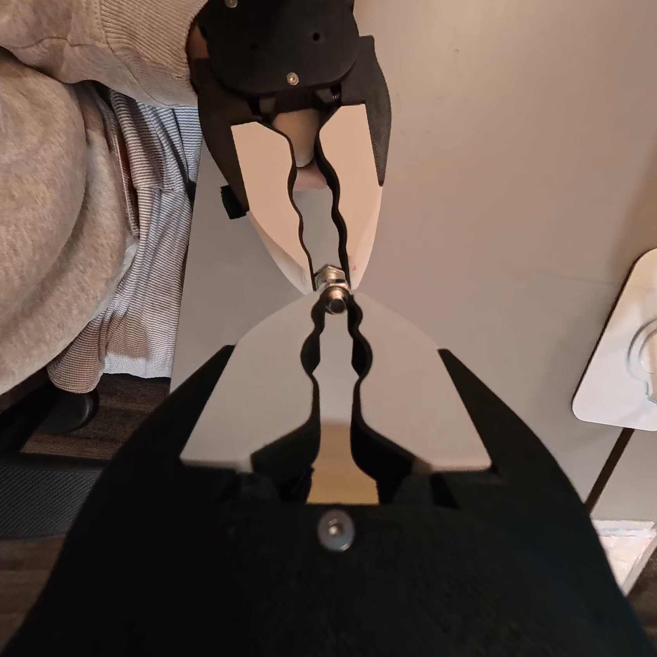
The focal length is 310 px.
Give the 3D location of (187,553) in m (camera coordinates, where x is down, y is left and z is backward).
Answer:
(0.034, 0.021, -0.050)

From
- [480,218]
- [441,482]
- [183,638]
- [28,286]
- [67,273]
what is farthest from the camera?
[480,218]

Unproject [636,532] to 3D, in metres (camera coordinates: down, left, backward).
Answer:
(0.318, -0.483, -0.489)

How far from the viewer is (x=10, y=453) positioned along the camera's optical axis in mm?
310

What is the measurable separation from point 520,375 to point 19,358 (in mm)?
478

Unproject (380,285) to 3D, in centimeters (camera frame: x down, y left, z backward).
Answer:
(-4.6, -5.6, -32.6)

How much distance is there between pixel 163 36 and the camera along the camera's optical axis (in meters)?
0.197

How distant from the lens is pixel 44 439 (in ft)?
3.694

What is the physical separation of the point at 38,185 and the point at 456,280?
1.195 ft

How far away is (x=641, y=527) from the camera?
0.487m

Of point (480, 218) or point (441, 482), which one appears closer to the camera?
point (441, 482)

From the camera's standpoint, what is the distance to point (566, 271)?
1.122 ft

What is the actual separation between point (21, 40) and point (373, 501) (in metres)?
0.544

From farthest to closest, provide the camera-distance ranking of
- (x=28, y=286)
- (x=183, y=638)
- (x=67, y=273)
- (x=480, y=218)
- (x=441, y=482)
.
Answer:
(x=480, y=218)
(x=67, y=273)
(x=28, y=286)
(x=441, y=482)
(x=183, y=638)

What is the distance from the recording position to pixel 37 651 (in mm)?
45

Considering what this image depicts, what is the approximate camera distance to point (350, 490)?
1.326ft

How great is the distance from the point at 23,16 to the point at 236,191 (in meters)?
0.223

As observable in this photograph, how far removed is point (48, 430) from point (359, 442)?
138.8 cm

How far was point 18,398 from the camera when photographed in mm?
435

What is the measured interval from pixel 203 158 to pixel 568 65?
35.2cm

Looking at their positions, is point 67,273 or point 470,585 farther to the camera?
point 67,273

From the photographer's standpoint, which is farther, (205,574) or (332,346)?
(332,346)

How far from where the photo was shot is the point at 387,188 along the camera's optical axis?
0.296 metres
